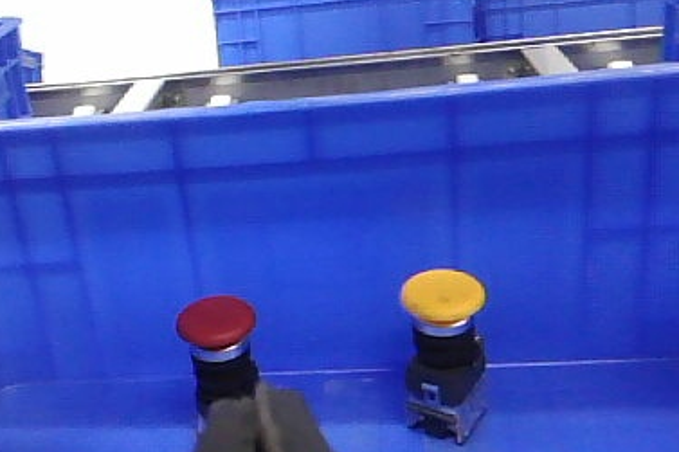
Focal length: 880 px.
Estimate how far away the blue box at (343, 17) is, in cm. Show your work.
Physical size ≈ 42.1 cm
Edges: (217, 30), (472, 5)
Size in the image = √((472 - 217)² + (30 - 5)²) = 256 px
Depth = focal length × physical size / size in the image = 880 × 42.1 / 256 = 144.7 cm
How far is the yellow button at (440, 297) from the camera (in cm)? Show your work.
Physical size ≈ 3.8 cm
Edges: (400, 297), (485, 297)
Size in the image = 485 - 400 = 85 px
Depth = focal length × physical size / size in the image = 880 × 3.8 / 85 = 39.3 cm
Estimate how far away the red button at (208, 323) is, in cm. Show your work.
Physical size ≈ 3.7 cm
Edges: (177, 323), (254, 323)
Size in the image = 254 - 177 = 77 px
Depth = focal length × physical size / size in the image = 880 × 3.7 / 77 = 42.3 cm
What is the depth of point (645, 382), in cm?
46.2
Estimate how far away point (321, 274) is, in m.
0.477
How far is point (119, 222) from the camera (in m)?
0.476
